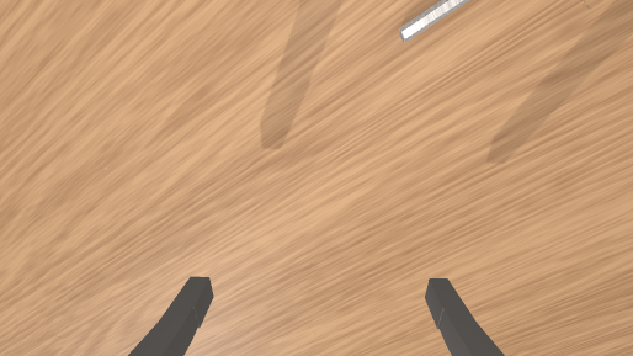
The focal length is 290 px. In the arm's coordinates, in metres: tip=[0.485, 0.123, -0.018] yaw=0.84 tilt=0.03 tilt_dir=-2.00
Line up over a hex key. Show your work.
Hex key: at (448, 1)
Where the gripper would land: (322, 242)
Offset right in the picture ≈ 0.048 m
Offset up in the picture ≈ 0.119 m
Picture right, in the arm's axes = (cos(yaw), sin(yaw)) = (cos(0.84), sin(0.84)) = (0.667, 0.745)
Picture up, in the arm's axes = (-sin(yaw), cos(yaw)) = (-0.745, 0.667)
Move = offset right · picture right + offset up · picture up = 0.048 · (0.667, 0.745) + 0.119 · (-0.745, 0.667) = (-0.057, 0.115) m
Goal = tip + move = (0.485, 0.123) + (-0.057, 0.115) = (0.428, 0.238) m
Distance to move = √((-0.057)² + 0.115²) = 0.128 m
Already lined up (within 0.02 m)? 0.128 ≥ 0.02, so no
